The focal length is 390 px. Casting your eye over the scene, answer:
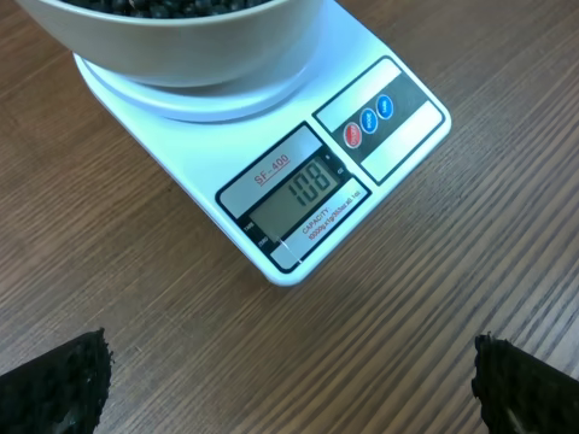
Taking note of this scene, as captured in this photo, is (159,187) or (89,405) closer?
(89,405)

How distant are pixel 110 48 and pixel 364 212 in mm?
141

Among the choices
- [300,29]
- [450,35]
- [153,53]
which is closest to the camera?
[153,53]

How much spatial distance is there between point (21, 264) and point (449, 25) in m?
0.315

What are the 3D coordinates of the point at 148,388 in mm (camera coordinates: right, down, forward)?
(-69, 84, 192)

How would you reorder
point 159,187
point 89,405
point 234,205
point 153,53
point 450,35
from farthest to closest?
point 450,35, point 159,187, point 234,205, point 153,53, point 89,405

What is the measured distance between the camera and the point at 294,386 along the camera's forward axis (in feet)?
0.653

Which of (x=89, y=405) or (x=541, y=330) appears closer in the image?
(x=89, y=405)

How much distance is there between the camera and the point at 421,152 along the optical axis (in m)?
0.229

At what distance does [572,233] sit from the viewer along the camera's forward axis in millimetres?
242

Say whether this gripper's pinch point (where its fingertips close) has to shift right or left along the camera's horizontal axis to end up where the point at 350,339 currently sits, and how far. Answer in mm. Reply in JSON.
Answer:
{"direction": "right", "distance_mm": 31}

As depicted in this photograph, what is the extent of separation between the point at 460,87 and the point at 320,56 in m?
0.106

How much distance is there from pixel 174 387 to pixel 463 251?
0.581ft

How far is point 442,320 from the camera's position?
217 mm

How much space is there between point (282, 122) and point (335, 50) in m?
0.061

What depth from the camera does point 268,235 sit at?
0.661 ft

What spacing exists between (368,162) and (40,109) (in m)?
0.193

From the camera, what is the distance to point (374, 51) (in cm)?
23.9

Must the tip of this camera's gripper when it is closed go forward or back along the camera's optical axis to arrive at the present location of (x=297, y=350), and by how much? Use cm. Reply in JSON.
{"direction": "forward", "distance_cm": 10.9}

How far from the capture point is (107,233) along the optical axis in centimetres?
21.3

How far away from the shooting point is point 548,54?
28.6 cm

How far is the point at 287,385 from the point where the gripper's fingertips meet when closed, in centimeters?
11.6

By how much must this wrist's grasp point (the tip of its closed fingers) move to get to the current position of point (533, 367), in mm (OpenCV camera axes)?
(47, -4, -19)

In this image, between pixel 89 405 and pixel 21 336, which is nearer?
pixel 89 405

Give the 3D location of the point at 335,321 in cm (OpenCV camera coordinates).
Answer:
(2.5, 5.6, 21.1)

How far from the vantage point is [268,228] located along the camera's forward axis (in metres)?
0.202

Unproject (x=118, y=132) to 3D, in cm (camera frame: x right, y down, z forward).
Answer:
(-10.0, -5.0, 23.1)
